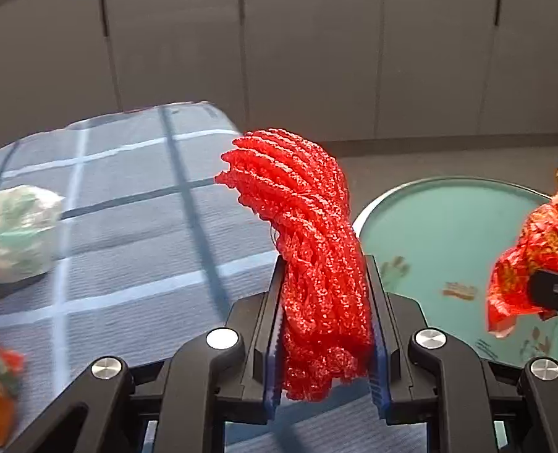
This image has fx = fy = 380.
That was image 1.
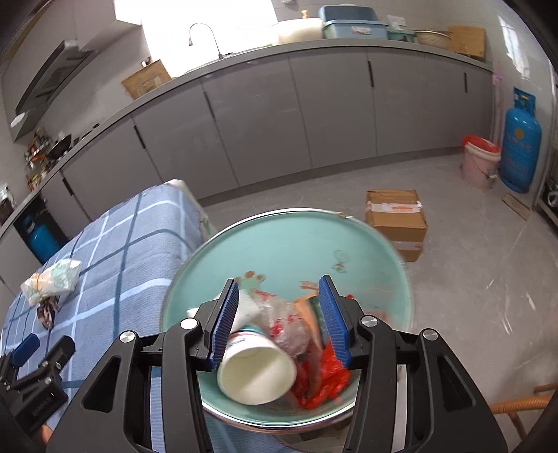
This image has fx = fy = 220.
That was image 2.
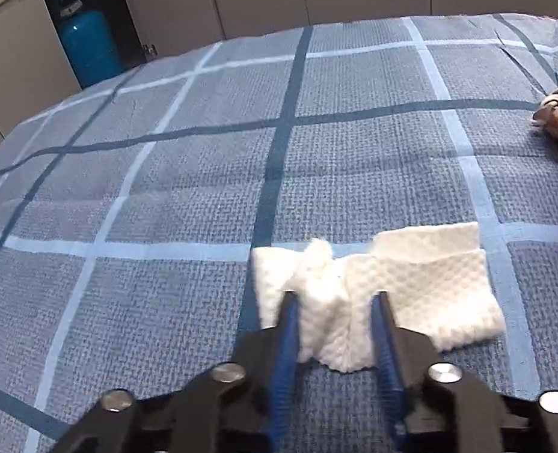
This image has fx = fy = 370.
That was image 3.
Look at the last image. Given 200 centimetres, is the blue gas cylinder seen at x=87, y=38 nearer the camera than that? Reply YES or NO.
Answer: YES.
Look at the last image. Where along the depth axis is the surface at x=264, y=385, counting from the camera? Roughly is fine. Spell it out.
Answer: Eight centimetres.
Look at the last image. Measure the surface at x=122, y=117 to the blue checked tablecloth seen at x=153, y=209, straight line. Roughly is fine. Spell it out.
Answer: Fifteen centimetres.
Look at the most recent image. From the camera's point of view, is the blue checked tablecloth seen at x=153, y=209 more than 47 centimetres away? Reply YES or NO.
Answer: NO.
